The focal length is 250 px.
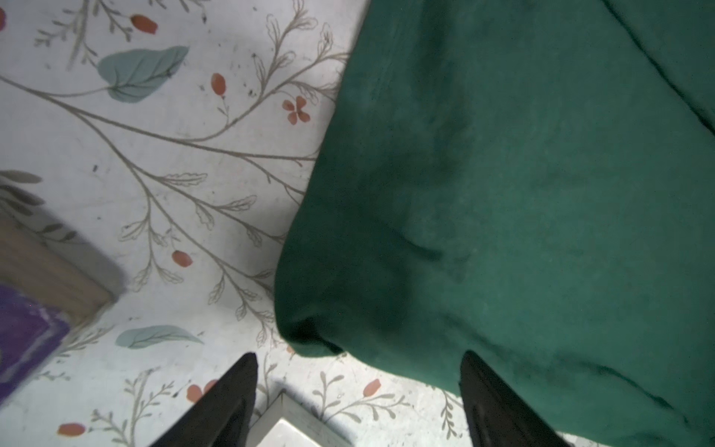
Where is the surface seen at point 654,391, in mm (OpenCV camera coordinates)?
(243, 128, 205)

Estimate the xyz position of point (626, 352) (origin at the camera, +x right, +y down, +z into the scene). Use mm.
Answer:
(202, 90, 188)

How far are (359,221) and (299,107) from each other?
2.26 inches

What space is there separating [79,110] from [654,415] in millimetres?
397

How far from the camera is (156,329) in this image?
109 mm

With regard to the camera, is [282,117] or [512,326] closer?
[282,117]

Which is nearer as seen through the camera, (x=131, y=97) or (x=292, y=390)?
(x=131, y=97)

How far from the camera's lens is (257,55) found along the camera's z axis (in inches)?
4.32

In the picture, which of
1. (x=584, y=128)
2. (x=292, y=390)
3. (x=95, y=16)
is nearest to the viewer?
(x=95, y=16)

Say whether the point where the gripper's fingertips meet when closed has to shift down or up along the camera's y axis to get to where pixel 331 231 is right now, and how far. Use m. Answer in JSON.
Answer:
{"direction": "up", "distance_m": 0.048}

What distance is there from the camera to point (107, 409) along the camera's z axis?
10.7 cm

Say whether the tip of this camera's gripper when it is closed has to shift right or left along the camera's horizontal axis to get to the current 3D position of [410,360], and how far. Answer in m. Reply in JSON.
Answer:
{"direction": "right", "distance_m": 0.029}

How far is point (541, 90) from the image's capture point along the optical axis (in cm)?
14.3

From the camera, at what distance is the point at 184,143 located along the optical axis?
0.345ft

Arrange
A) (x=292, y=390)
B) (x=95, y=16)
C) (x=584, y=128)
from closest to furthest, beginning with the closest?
1. (x=95, y=16)
2. (x=292, y=390)
3. (x=584, y=128)

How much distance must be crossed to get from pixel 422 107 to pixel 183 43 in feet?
0.346

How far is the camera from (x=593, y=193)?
16.2cm

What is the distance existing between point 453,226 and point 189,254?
12.4 centimetres

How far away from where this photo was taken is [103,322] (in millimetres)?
103

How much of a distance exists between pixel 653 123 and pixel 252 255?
0.273 m

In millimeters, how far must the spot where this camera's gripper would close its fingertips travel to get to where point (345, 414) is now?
66

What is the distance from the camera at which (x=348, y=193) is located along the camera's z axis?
0.123m

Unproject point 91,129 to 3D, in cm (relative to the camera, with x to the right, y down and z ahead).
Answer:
(-10.2, -3.4, 9.6)

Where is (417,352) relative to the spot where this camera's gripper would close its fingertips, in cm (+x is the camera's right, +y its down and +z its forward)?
(3.2, 1.3, 3.9)

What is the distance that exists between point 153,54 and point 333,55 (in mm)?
73

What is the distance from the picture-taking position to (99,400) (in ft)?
0.347
